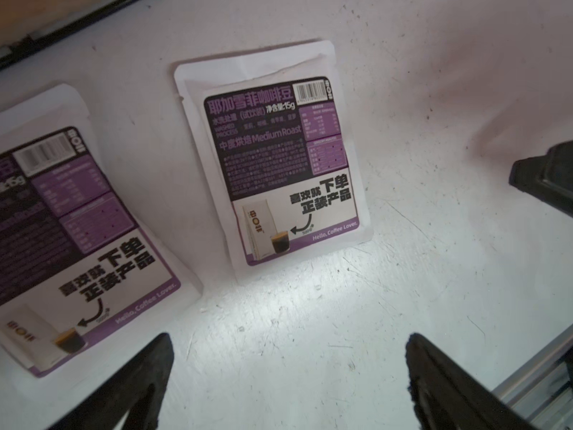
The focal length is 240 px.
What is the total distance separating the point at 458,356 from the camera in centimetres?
20.8

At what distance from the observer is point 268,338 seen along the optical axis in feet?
0.531

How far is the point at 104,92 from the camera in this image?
128 mm

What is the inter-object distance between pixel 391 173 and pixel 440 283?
96 mm

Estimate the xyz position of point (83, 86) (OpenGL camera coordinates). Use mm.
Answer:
(-106, 63, -125)

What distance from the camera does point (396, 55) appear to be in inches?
6.75

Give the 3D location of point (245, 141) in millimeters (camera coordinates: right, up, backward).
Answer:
(-24, 40, -140)

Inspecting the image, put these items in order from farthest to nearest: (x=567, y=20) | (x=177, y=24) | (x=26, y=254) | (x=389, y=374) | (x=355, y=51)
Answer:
(x=567, y=20) → (x=389, y=374) → (x=355, y=51) → (x=177, y=24) → (x=26, y=254)

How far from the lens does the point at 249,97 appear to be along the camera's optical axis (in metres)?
0.139

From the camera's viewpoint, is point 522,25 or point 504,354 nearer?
point 522,25

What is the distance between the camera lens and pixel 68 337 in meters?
0.124

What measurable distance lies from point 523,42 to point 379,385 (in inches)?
11.49

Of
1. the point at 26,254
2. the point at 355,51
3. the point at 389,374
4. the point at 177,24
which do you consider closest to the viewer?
the point at 26,254

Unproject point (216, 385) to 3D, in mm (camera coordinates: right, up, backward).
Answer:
(-45, -102, -155)

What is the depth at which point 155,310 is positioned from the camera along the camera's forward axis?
137 mm

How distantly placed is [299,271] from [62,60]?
0.171 metres

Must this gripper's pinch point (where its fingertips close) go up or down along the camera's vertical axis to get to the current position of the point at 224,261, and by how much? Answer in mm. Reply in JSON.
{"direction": "up", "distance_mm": 22}

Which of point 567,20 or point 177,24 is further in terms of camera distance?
point 567,20

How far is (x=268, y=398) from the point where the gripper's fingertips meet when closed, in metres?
0.097

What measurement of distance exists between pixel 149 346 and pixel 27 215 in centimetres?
8.8

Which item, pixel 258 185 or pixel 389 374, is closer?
pixel 258 185

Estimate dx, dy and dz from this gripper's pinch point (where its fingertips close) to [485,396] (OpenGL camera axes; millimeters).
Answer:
(53, 4, 31)

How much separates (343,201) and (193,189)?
0.312 feet

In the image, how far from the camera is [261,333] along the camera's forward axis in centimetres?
16.1

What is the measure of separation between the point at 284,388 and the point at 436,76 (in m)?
0.241

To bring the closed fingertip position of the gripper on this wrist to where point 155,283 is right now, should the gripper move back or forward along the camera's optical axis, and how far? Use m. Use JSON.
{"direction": "forward", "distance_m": 0.037}

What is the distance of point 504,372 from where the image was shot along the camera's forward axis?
22.4 cm
